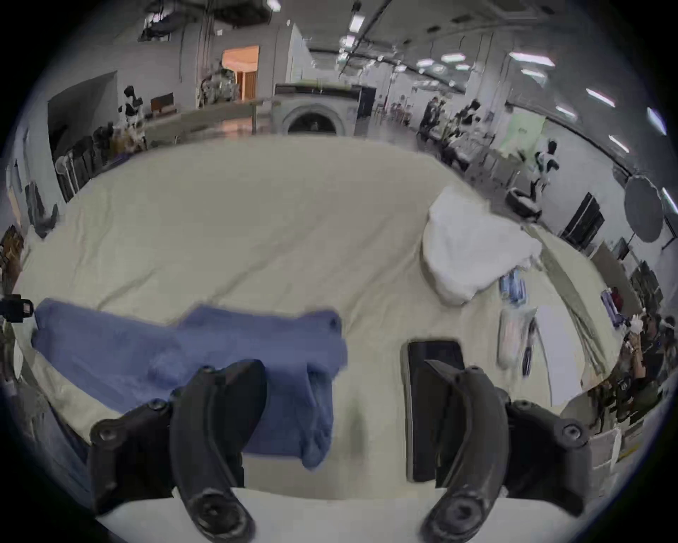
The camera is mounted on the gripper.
[request] I want the depth gap: how far behind the spot at 335,320 is the spot at 417,110? [cm]
[reply] ~491.2 cm
[request] I want the depth gap: how far behind the spot at 376,357 is the spot at 264,220? [cm]
[reply] ~11.7 cm
[request] Depth of the spot at 198,213 from the viewer? [cm]
[reply] ~31.9 cm
[request] Please tell me the depth of the spot at 454,321 as seen from the camera. [cm]
[reply] ~24.2 cm
